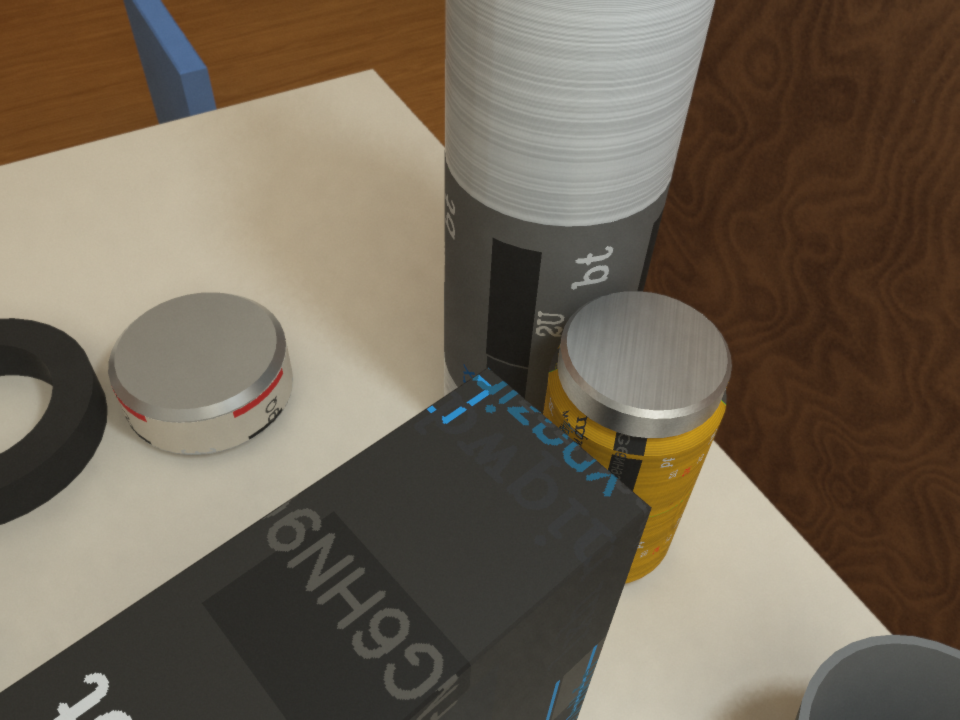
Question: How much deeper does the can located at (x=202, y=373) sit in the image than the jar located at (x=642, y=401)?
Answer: Measured from the camera, the can located at (x=202, y=373) sits behind the jar located at (x=642, y=401) by 11.7 centimetres.

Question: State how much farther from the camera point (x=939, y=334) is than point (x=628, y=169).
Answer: The depth of point (x=939, y=334) exceeds that of point (x=628, y=169) by 29.9 centimetres.

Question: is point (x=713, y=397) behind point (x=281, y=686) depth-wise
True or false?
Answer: True.

